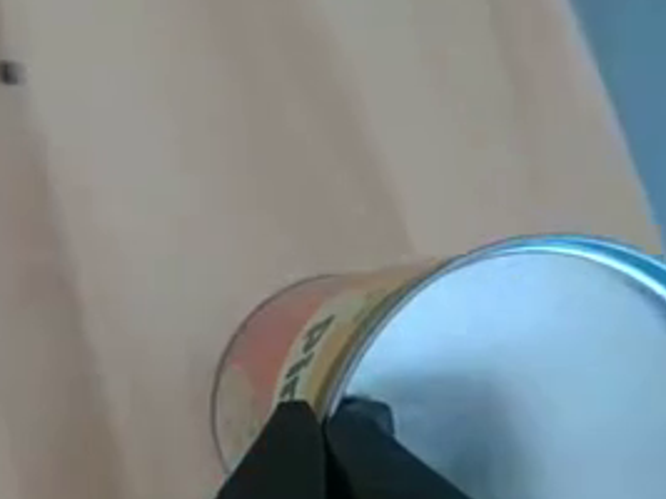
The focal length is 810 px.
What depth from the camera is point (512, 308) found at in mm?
135

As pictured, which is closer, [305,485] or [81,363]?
[305,485]

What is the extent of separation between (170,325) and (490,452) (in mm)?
120

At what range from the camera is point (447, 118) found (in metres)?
0.273

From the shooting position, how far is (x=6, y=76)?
1.259 ft

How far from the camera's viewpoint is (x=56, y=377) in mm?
357

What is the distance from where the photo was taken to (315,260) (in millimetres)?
249

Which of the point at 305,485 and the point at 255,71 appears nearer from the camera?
the point at 305,485

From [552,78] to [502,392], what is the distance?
0.583 feet

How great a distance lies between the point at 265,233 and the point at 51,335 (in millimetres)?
167

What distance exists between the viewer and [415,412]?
0.135 metres

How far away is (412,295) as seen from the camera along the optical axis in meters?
0.123

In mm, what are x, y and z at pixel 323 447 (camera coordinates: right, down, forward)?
(-1, 21, 86)

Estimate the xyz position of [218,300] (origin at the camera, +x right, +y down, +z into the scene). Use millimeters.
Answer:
(-35, 15, 237)

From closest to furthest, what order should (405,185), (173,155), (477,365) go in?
(477,365)
(173,155)
(405,185)

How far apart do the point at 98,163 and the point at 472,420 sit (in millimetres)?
147

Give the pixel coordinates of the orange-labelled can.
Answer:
(555,442)

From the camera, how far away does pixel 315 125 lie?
0.259 meters
